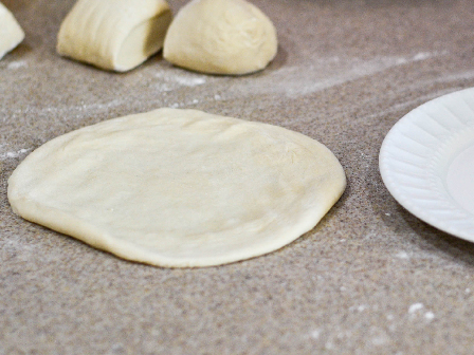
camera range to the cut dough portion located at (179, 188) ... 53.3 cm
camera range to the surface at (79, 236) ... 50.7 cm
camera range to the surface at (231, 24) ... 63.1 cm
camera range to the surface at (370, 77) ... 65.6 cm
camera range to the surface at (49, 296) ... 48.7 cm
real distance the surface at (370, 77) to the cut dough portion located at (179, 188) ... 17.4 cm
